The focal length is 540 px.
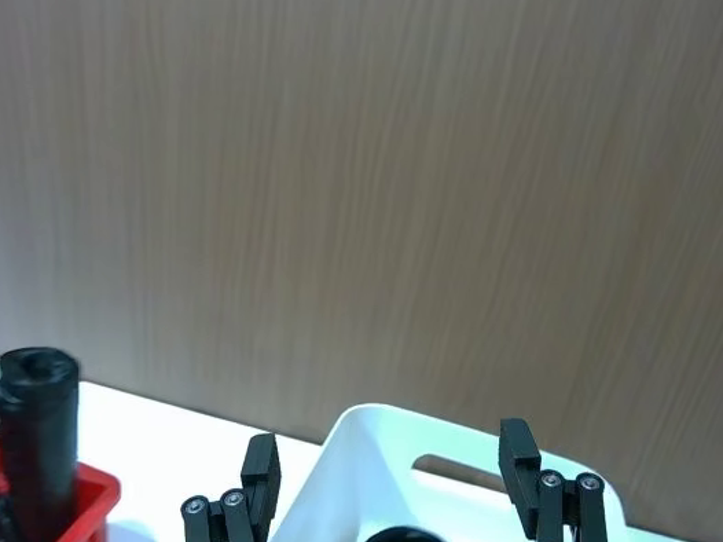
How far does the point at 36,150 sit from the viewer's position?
47.7 centimetres

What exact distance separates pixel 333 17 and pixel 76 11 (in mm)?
207

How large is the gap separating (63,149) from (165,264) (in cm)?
12.9

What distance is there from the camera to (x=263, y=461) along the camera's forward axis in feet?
0.482

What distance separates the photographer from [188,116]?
43.7 cm

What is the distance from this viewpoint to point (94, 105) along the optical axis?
0.450 meters

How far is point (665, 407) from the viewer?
436 millimetres

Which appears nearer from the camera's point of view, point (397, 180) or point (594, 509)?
point (594, 509)

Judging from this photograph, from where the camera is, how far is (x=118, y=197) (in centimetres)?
47.6

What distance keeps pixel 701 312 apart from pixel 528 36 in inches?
9.60

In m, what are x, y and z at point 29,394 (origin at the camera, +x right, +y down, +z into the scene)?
(-0.178, 0.066, 0.294)

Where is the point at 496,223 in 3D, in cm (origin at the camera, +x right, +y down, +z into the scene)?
(10.4, -3.6, 41.3)

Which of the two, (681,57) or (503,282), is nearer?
(681,57)

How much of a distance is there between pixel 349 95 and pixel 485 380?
260 mm

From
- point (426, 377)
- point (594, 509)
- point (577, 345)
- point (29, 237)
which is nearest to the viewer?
point (594, 509)

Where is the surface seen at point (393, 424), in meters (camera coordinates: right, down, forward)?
(0.024, 0.114, 0.400)

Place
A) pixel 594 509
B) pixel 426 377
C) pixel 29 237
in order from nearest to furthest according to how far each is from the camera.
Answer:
pixel 594 509, pixel 426 377, pixel 29 237

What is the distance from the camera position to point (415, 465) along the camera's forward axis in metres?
0.509

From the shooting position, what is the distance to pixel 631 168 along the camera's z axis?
0.378 m

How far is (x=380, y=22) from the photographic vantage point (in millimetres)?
381

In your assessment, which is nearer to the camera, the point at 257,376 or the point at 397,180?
the point at 397,180

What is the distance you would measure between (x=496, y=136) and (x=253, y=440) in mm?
308

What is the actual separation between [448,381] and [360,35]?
0.951 ft
